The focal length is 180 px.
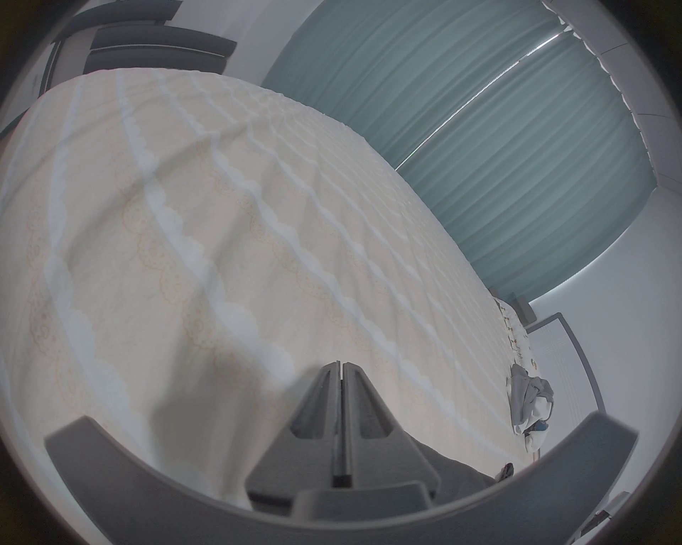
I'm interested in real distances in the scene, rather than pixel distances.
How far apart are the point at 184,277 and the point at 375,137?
5.215 ft

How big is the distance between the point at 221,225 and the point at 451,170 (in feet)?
5.035

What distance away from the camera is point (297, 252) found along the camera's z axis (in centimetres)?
15.0

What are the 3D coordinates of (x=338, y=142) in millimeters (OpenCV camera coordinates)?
(-2, -392, 485)

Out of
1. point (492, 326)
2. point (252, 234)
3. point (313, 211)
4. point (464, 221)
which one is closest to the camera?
point (252, 234)

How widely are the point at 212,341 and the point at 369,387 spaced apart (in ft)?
0.259

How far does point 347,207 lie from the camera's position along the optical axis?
0.838ft

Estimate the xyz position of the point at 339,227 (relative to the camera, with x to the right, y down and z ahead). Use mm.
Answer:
(0, -52, 212)

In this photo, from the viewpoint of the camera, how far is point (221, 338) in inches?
3.26

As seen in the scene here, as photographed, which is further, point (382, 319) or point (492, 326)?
point (492, 326)

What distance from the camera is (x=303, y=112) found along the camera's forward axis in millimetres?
476

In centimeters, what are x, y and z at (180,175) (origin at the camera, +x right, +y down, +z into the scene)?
(-12.7, -7.8, 10.8)

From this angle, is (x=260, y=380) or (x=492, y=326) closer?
(x=260, y=380)

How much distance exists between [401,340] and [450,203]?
1450mm

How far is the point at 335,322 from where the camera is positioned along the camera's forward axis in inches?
5.42

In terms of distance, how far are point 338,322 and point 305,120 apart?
0.547m

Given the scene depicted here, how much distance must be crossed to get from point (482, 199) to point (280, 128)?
1.478m

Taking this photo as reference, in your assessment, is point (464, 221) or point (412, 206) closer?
point (412, 206)

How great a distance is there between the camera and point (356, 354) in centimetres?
13.3

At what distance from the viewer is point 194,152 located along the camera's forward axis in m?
0.125

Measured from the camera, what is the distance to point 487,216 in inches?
45.45

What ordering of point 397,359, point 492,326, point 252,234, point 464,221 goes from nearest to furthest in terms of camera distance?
point 252,234
point 397,359
point 492,326
point 464,221

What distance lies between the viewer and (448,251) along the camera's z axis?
65.6 centimetres
